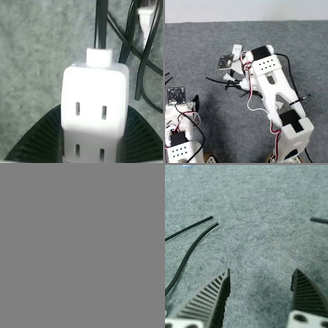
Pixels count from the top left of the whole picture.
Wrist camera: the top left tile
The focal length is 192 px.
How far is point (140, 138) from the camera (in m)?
0.095
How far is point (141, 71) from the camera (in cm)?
19.6
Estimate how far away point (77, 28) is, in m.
0.188
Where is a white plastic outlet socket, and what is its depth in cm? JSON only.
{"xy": [94, 95], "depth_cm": 10.0}
